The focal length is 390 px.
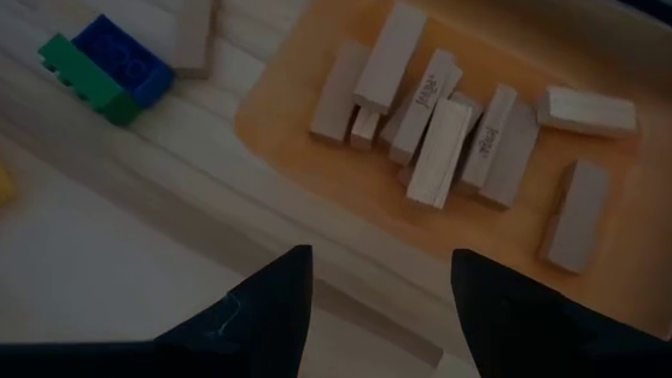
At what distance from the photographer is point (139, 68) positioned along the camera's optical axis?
274mm

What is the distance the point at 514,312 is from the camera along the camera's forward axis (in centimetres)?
7.1

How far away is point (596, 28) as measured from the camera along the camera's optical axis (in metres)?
0.25

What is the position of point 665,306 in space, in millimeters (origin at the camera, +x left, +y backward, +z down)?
(-190, -216, 68)

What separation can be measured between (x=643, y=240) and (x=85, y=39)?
1.336 ft

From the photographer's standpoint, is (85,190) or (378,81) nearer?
(378,81)

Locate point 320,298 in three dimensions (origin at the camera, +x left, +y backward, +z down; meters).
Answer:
(0.010, -0.259, 0.073)

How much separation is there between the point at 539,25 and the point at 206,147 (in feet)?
0.83

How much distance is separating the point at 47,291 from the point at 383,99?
253 millimetres

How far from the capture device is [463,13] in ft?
0.98

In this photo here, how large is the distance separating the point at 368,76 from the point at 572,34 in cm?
14.7

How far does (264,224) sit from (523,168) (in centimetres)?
17.9

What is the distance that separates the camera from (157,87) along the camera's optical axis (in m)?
0.28

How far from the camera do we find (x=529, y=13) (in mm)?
270

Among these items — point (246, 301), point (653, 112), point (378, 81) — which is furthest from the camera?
point (653, 112)

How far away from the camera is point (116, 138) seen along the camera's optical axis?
0.942ft

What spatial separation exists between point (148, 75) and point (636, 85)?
341mm

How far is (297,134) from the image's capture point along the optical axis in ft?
0.94

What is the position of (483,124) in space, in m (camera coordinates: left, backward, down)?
(-0.097, -0.255, -0.042)

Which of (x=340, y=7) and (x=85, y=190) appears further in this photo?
(x=340, y=7)

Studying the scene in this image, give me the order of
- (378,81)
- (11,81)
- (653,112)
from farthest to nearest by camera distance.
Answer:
(11,81) → (653,112) → (378,81)

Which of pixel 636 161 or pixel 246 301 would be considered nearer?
pixel 246 301

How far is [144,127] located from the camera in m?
0.29
